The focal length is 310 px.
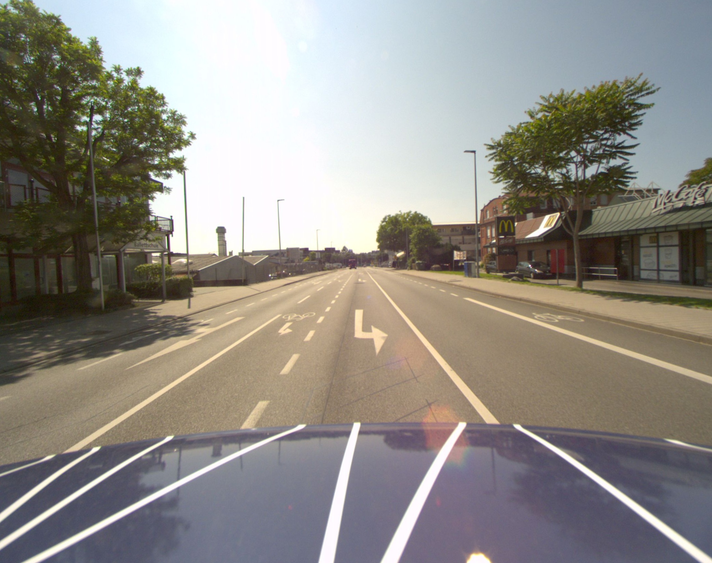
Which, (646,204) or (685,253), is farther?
(646,204)

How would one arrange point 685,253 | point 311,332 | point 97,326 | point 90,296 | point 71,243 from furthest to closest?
1. point 685,253
2. point 71,243
3. point 90,296
4. point 97,326
5. point 311,332

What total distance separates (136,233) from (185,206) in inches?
157

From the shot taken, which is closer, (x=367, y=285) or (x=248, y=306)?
(x=248, y=306)

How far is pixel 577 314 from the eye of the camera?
8.68 m

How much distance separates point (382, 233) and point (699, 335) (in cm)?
5638

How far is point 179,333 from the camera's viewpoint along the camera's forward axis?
886cm

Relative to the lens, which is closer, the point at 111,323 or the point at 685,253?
the point at 111,323

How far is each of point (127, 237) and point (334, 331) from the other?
969 cm

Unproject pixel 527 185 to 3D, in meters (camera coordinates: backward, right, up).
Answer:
(-13.14, 7.35, 4.13)

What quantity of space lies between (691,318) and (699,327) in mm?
1136

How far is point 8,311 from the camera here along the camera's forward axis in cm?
1302

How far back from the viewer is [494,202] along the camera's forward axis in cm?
6583

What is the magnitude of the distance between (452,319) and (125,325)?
10.3 metres

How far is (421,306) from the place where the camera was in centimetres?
1156

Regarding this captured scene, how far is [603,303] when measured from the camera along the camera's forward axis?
9.82 metres

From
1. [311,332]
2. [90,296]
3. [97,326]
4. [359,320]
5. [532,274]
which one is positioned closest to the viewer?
[311,332]

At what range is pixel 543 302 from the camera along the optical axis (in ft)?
35.4

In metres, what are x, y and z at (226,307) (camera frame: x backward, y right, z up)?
(-14.57, -6.02, -1.17)

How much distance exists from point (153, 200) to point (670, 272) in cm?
2818

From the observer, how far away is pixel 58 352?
285 inches

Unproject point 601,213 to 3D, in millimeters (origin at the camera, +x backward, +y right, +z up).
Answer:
(-23271, 18583, 5128)

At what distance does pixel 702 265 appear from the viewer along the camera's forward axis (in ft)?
54.5
